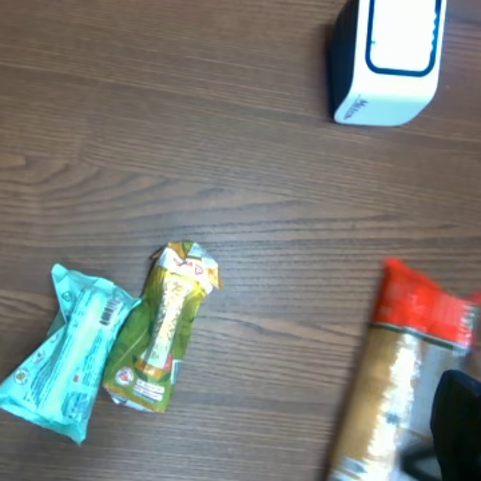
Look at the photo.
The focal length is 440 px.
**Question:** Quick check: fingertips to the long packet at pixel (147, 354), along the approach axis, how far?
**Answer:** about 0.202 m

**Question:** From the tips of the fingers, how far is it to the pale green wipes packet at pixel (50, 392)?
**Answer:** about 0.278 m

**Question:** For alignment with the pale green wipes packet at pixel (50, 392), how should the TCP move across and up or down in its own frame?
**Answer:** left by 0.115 m and down by 0.180 m

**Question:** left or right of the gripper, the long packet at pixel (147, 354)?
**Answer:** left

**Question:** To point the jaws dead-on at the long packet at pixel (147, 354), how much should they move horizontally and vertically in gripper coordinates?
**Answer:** left by 0.041 m and down by 0.162 m

